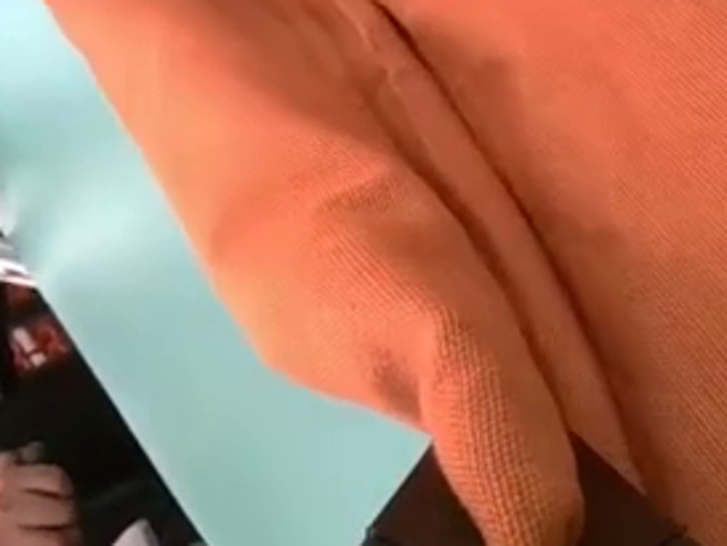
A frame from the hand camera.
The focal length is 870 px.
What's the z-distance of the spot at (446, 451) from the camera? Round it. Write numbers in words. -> three inches
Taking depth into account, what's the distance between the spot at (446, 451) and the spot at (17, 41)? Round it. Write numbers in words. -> fifteen inches
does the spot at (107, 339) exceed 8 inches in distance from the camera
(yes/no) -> yes
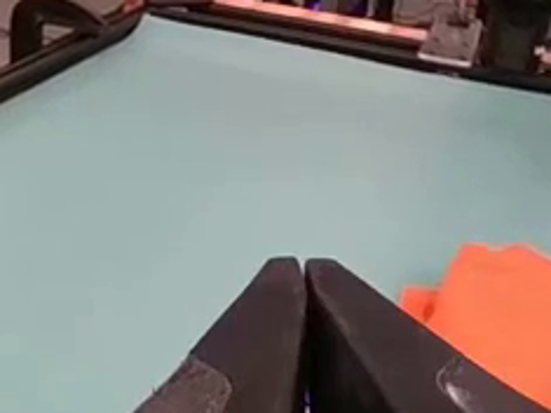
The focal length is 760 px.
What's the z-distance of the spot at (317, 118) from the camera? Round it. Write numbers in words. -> twenty-six inches
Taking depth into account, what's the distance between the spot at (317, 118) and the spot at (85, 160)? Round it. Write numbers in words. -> nine inches
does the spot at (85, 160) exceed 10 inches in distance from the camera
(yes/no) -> yes
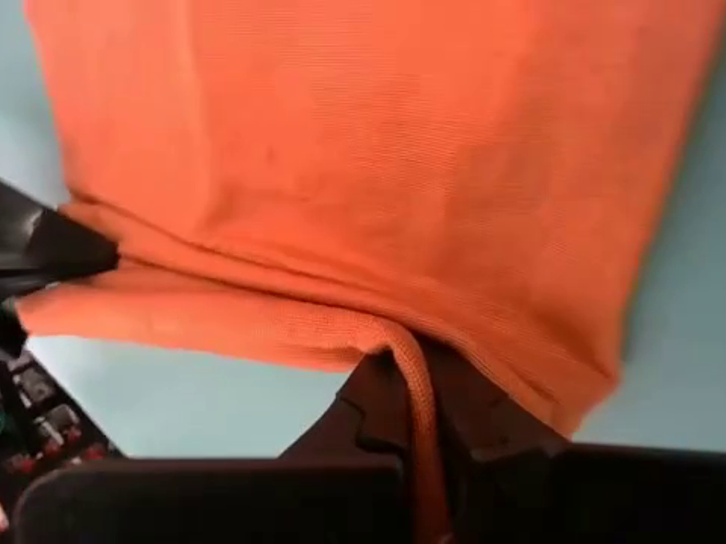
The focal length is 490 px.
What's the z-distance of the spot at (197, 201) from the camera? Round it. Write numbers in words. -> seven inches
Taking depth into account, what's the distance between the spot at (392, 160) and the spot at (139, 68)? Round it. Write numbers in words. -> four inches
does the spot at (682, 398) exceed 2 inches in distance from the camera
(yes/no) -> yes
